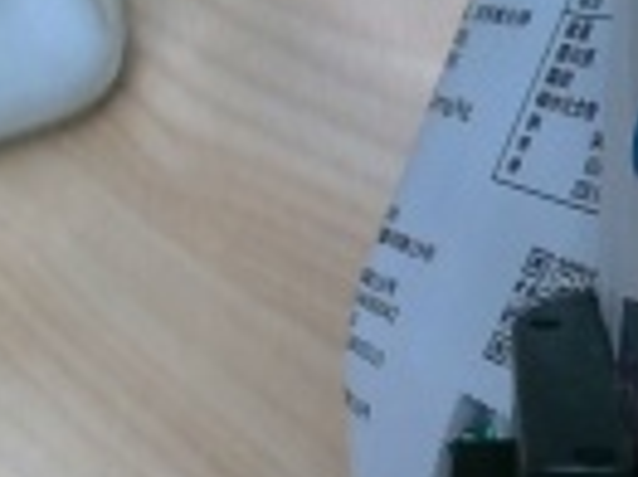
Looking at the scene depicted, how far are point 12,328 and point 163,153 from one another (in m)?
0.049

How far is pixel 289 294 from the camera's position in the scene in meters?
0.225

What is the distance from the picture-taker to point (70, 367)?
22.8 centimetres

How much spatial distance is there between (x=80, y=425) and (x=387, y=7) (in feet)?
0.370

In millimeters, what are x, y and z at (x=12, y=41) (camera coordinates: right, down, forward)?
(-59, -38, 229)

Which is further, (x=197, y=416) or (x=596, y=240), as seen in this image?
(x=197, y=416)

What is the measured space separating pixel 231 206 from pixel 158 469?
5.8 cm

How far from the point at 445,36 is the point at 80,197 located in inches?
3.42

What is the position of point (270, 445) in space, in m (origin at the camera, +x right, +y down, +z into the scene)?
(-0.009, 0.041, 0.213)

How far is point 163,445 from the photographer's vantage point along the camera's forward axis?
21.8 centimetres

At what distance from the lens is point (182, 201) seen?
238mm

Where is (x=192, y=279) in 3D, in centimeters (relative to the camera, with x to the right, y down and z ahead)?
(-2.5, 0.9, 23.0)

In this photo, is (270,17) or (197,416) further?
(270,17)

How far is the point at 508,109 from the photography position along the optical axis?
0.145m

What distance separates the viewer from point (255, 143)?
0.240m

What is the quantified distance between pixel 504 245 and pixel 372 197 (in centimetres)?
8.9

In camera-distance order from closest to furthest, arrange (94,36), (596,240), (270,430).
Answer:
1. (596,240)
2. (270,430)
3. (94,36)

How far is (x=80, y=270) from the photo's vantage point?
0.776 feet

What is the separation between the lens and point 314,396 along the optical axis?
215 millimetres

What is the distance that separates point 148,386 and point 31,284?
0.116 ft

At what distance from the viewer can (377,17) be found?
9.69 inches

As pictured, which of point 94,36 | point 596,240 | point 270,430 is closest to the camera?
point 596,240
